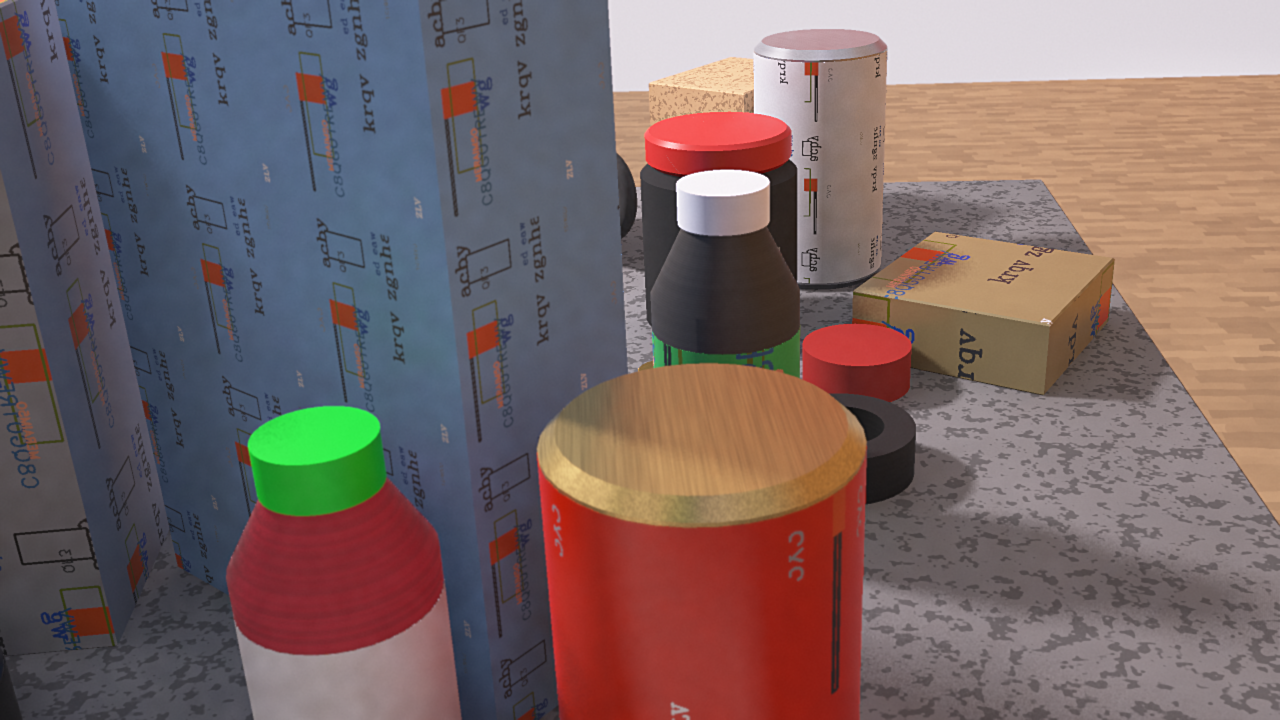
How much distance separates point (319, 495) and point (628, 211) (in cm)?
41.4

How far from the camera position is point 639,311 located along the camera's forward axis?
660 mm

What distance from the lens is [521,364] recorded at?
13.12 inches

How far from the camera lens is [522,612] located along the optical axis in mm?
356

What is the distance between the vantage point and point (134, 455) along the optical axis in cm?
44.7

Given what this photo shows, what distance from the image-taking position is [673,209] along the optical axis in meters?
0.58

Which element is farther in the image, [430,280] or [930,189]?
[930,189]

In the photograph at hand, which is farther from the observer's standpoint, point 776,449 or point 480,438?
point 480,438

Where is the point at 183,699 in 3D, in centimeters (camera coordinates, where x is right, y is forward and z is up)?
(-13.5, 39.0, -10.1)

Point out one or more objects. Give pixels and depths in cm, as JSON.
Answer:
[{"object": "cap", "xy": [858, 361], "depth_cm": 54.6}, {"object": "bottle", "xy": [338, 580], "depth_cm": 29.7}]

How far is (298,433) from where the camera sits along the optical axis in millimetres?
306

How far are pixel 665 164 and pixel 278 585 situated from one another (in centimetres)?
33.0

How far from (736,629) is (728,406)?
0.176ft

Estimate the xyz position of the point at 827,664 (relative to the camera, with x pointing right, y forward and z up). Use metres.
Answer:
(0.041, 0.290, -0.067)

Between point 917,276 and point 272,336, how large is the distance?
32.5 centimetres

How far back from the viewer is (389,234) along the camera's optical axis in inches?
12.43

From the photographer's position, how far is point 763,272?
1.383ft

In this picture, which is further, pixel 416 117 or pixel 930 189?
pixel 930 189
